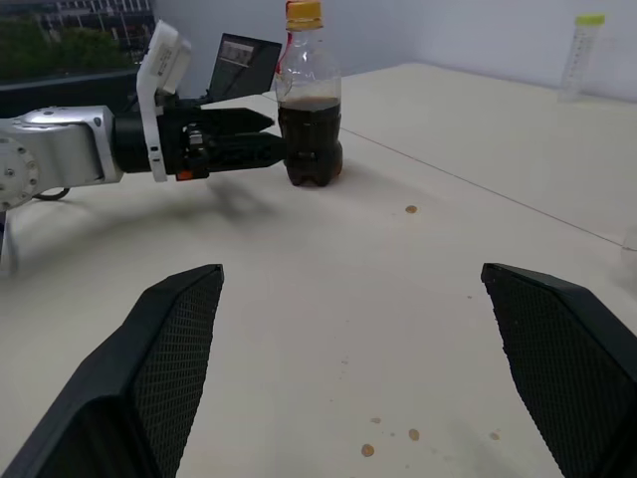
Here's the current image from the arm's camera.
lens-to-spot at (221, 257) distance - 29.1 centimetres
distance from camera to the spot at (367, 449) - 17.0 centimetres
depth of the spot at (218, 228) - 32.4 centimetres
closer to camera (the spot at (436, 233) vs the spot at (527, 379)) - the spot at (527, 379)
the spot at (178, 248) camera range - 30.3 centimetres
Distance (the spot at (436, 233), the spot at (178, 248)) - 20.0 centimetres
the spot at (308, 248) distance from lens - 29.5 centimetres
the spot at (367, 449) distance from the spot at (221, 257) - 17.1 centimetres
